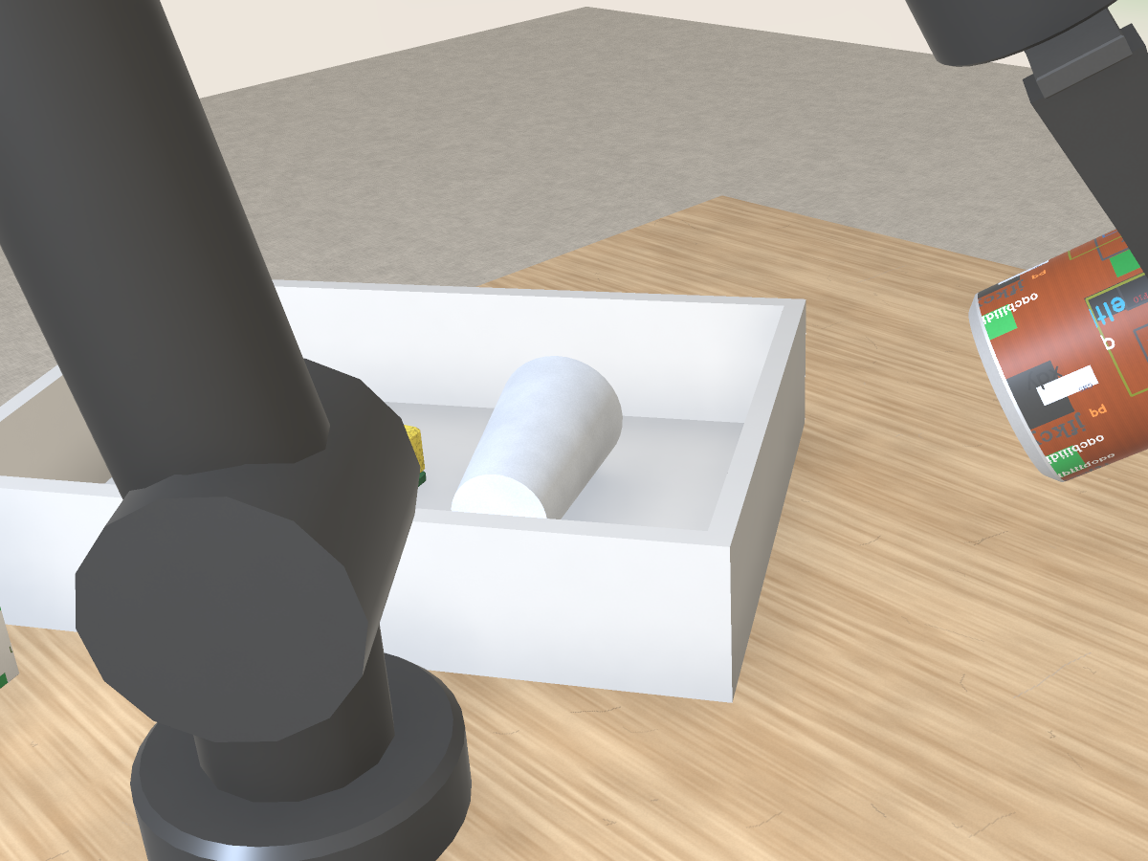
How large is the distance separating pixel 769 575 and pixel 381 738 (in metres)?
0.230

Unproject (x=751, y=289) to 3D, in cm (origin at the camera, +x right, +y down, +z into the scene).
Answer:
(12.4, -9.8, 100.5)

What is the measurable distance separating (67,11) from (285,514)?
0.506 feet

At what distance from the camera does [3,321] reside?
11.638 ft

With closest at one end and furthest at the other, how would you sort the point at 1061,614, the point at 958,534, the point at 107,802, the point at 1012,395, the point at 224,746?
the point at 1012,395, the point at 224,746, the point at 107,802, the point at 1061,614, the point at 958,534

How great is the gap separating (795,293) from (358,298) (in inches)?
12.50

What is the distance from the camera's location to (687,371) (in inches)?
31.87

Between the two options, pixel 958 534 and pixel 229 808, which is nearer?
pixel 229 808

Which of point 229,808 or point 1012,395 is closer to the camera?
point 1012,395

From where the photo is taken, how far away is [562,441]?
69.4cm

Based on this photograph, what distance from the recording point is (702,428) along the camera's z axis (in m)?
0.812

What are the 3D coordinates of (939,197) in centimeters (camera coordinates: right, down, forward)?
(100.3, -63.9, 395.6)

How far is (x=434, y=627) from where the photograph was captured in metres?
0.616

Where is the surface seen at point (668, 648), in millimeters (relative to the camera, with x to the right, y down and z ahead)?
(39, 89, 590)

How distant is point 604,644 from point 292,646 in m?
0.176

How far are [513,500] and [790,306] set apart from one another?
20.8cm

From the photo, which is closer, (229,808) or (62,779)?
(229,808)

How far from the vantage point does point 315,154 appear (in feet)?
15.577

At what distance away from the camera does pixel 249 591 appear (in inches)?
17.56

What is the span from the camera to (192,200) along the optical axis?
426mm

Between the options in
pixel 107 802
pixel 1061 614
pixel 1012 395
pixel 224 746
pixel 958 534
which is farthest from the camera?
pixel 958 534

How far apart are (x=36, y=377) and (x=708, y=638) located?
2931 mm

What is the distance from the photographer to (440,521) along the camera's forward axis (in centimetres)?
59.2
